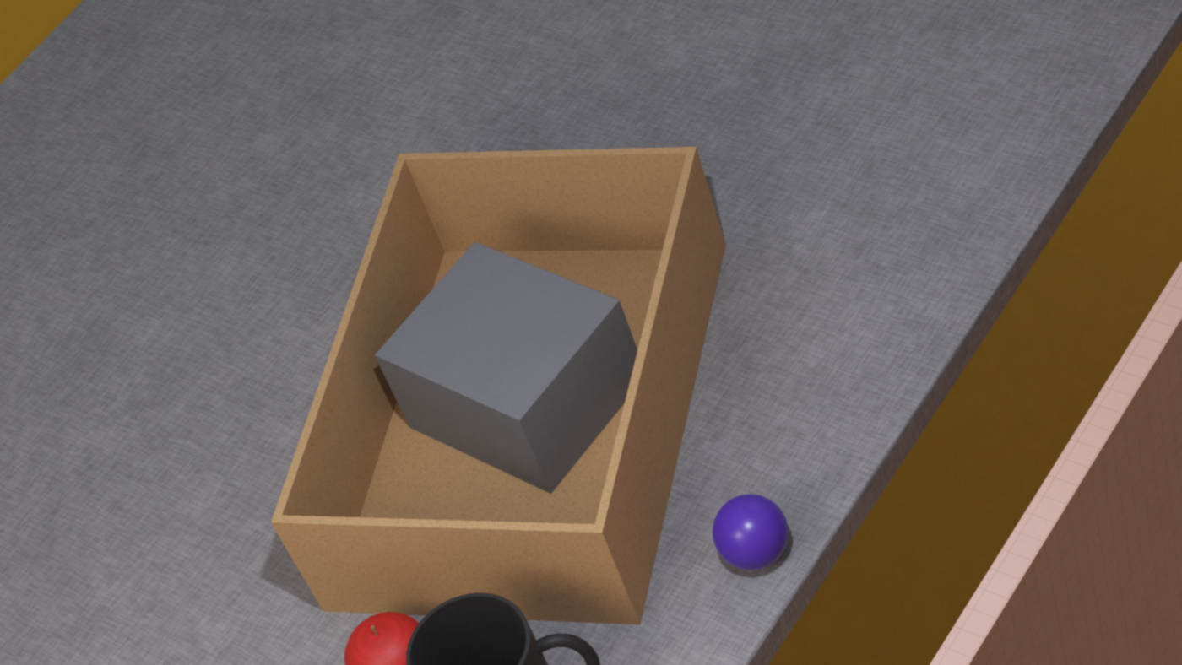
Q: how far is it the ball seen at (750,532) to the box seen at (512,365)
(a) 0.24 m
(b) 0.38 m
A: a
Q: What's the range from the camera to the box seen at (512,365)?
(a) 0.86 m
(b) 1.84 m
(c) 1.26 m
A: b
Q: Tell me how far it is between pixel (539,246) and pixel (1069,506).
(a) 0.74 m
(b) 0.48 m
A: a
Q: Pixel (490,251) further away than pixel (1069,506)?
(a) No
(b) Yes
A: b
Q: Quick one: pixel (338,51) or pixel (507,513), which is farther out from the camera?
(a) pixel (338,51)
(b) pixel (507,513)
A: a
Q: Which is nearer in depth, pixel (342,244) or the ball seen at (750,532)?
(a) pixel (342,244)
(b) the ball seen at (750,532)
A: b
Q: What distance separates pixel (539,246) from the camera?
(a) 2.05 m
(b) 0.61 m
(c) 1.12 m
(d) 0.34 m
A: a
